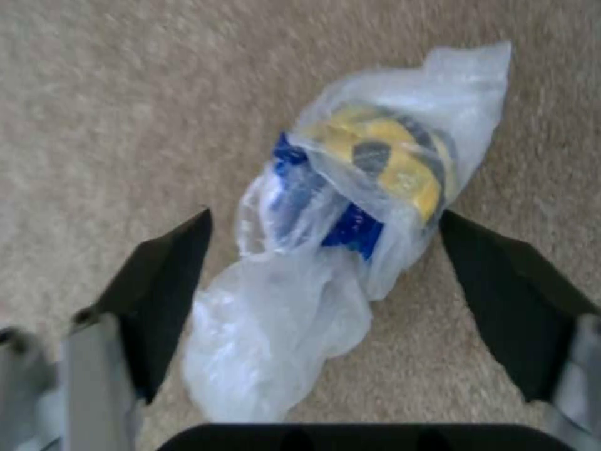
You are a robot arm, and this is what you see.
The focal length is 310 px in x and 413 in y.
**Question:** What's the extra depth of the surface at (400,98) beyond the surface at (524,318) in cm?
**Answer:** 3.3

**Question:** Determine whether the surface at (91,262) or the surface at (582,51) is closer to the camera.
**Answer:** surface at (582,51)

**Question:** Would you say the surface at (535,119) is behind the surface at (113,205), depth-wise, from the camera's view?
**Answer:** No

